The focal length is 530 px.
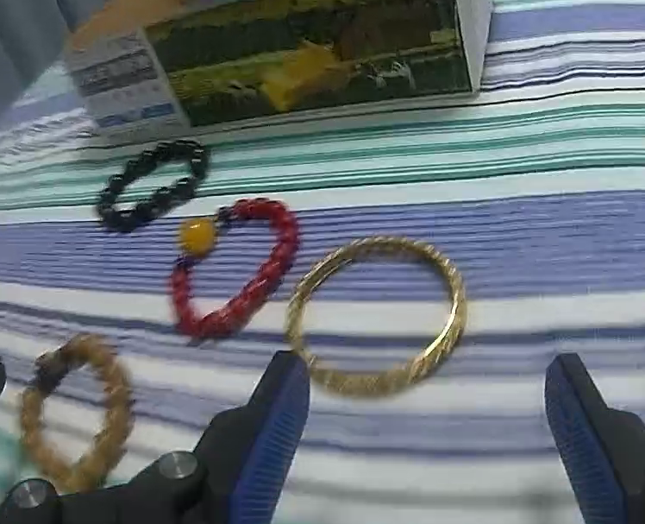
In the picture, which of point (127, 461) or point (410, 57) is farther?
point (410, 57)

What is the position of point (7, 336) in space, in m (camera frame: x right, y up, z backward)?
(-0.178, -0.044, -0.257)

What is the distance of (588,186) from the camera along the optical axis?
197mm

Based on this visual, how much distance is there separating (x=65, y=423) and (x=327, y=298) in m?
0.13

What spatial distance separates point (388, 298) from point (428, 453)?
2.50 inches

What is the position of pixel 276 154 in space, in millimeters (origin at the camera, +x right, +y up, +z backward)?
(-26, 58, -285)

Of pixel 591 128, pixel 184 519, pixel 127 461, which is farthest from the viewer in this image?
pixel 591 128

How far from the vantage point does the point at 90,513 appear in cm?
7.5

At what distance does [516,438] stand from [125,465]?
13.9 centimetres

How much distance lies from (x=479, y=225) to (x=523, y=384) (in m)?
0.07

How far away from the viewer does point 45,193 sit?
354 mm

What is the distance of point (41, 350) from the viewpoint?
0.24m

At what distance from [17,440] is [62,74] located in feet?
1.67

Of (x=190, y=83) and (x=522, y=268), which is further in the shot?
(x=190, y=83)

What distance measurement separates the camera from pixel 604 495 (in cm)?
7.2

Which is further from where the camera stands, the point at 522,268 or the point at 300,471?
the point at 522,268

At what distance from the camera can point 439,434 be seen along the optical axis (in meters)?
0.15

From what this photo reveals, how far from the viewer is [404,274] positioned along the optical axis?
0.20 m

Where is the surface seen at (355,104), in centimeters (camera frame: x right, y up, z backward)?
(1.7, 8.9, -29.2)

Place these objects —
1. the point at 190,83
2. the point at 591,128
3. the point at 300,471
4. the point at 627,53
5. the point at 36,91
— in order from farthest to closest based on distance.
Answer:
the point at 36,91 > the point at 190,83 > the point at 627,53 > the point at 591,128 > the point at 300,471

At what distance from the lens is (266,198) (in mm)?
249

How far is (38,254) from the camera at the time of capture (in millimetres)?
301

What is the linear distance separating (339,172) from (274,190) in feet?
0.11
